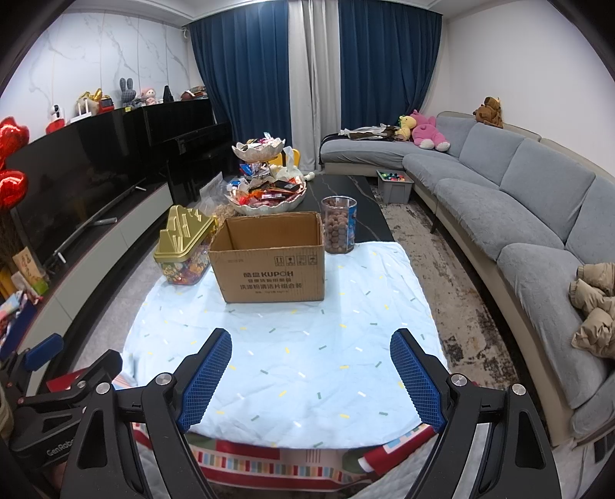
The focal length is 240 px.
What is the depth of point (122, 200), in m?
1.401
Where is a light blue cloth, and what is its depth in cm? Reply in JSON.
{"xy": [300, 346], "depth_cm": 43.9}
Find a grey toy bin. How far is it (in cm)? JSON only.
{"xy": [395, 186], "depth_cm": 176.2}
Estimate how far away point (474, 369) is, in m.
0.711
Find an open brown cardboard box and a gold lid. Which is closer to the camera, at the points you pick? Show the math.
Open brown cardboard box: pixel (269, 261), depth ≈ 45.4 cm
Gold lid: pixel (183, 246), depth ≈ 54.4 cm
Comparison: 45.4 < 54.4
Closer: open brown cardboard box
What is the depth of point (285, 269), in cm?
46.8
